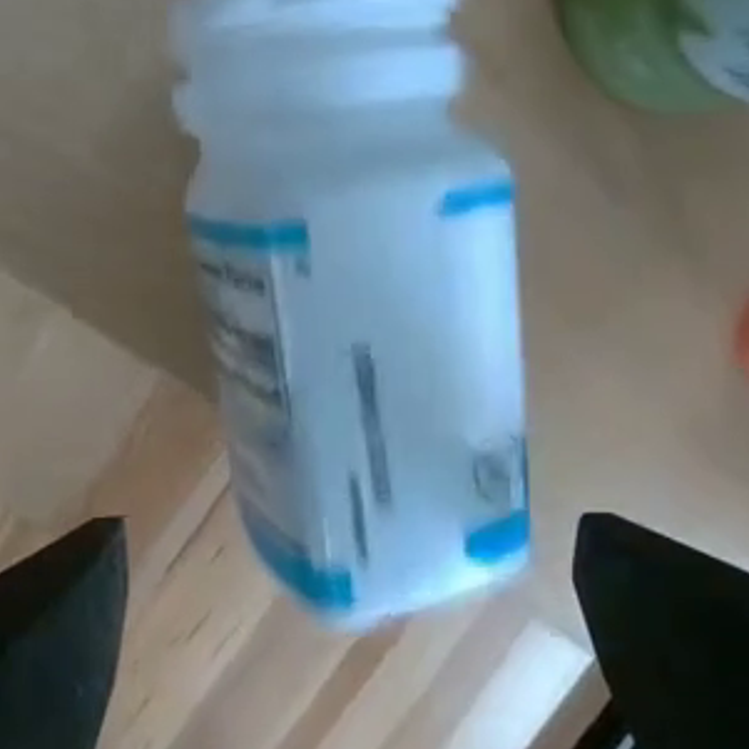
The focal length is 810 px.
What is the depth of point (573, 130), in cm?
14.9
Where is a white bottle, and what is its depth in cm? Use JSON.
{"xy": [352, 312], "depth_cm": 9.0}
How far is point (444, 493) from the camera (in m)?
0.099
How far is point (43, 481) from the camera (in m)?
0.289
